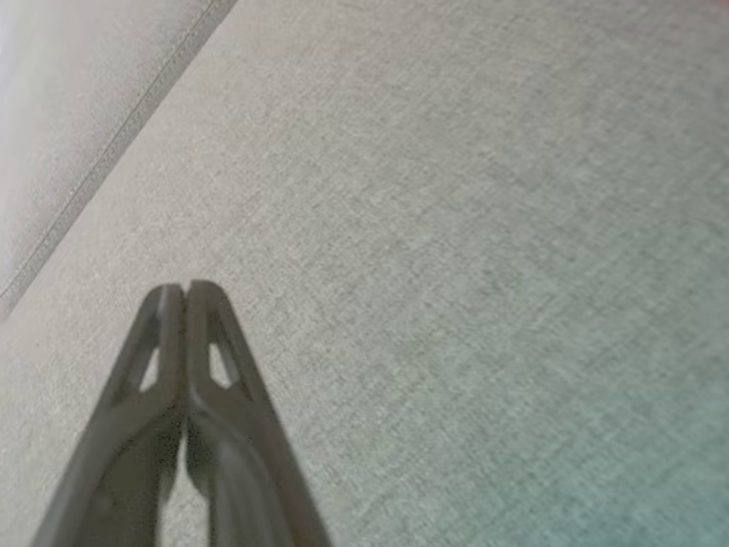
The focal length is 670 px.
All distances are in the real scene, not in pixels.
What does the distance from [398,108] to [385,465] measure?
108 mm

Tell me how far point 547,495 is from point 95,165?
50.6cm

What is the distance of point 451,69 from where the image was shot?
0.21 metres

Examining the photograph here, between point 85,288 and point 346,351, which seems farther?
point 85,288

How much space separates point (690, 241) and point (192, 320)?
0.333 ft

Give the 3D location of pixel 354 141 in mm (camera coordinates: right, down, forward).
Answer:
(-3, -43, 220)

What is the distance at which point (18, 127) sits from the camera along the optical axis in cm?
67.9

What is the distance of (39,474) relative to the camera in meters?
0.25

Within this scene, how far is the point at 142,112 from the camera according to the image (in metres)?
0.54

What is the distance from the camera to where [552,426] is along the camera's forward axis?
5.74 inches

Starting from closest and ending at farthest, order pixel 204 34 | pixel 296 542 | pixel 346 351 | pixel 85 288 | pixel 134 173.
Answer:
pixel 296 542 < pixel 346 351 < pixel 85 288 < pixel 134 173 < pixel 204 34

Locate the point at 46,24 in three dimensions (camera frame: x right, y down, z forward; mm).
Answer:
(-414, -334, 808)

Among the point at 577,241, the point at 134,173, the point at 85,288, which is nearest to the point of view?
the point at 577,241

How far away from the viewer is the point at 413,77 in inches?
8.52

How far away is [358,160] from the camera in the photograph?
0.21m

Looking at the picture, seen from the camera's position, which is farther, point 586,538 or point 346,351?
point 346,351

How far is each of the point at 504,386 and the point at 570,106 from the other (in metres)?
0.07

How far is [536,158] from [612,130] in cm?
1.7

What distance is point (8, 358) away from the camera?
34.0cm

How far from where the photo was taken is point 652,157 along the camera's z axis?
15.8 cm

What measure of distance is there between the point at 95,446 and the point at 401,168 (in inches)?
5.73

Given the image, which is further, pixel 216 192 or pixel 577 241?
pixel 216 192

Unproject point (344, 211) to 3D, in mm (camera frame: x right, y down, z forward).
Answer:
(-6, -19, 207)
